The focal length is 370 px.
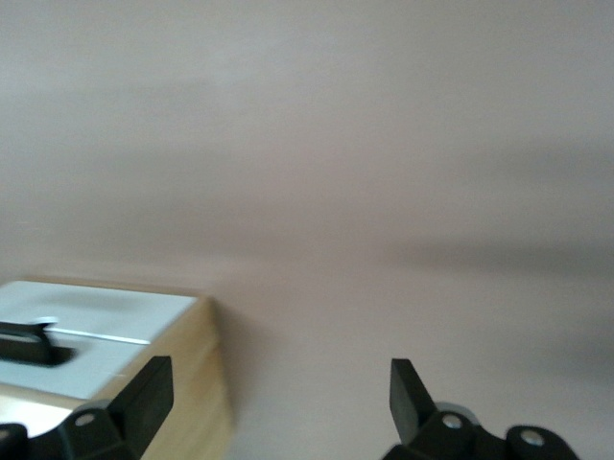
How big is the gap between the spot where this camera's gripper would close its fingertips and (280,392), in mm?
398

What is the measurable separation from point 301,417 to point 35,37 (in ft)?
1.95

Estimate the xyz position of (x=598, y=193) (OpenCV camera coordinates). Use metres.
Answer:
(0.261, -0.035, 0.332)

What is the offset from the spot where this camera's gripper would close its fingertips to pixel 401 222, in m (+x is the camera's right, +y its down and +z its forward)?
(0.107, -0.069, 0.227)

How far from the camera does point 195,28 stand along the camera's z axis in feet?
1.24

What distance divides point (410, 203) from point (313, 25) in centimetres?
19.7

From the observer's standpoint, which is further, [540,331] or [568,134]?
[540,331]

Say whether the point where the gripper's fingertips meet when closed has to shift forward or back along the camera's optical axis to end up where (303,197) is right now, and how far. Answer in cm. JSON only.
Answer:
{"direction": "forward", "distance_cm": 24.7}

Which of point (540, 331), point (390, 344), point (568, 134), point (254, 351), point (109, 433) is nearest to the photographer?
point (109, 433)

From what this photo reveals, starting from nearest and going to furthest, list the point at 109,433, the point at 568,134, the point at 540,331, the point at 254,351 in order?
the point at 109,433, the point at 568,134, the point at 540,331, the point at 254,351

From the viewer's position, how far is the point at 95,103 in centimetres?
44.5

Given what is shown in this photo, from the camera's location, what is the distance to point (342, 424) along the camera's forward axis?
51.3 cm

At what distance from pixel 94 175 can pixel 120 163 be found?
0.164 feet

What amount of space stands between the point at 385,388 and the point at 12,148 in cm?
59.8

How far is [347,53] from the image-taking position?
1.142 feet

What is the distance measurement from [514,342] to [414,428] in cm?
35.0

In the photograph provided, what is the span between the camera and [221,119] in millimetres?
405

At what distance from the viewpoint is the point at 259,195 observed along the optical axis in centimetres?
42.4

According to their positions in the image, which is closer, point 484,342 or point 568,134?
point 568,134

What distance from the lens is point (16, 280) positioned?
60.1cm

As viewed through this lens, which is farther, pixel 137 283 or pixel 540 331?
pixel 137 283

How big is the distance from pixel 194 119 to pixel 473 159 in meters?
0.30

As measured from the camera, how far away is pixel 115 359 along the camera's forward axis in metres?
0.38

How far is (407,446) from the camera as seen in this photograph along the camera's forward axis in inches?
3.59

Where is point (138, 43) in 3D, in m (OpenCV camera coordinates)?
(-0.187, -0.206, 0.403)

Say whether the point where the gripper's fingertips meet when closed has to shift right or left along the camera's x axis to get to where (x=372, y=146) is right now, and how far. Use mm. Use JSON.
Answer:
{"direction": "right", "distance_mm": 74}

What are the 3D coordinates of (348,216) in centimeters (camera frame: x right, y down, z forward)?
(4.2, -1.7, 40.4)
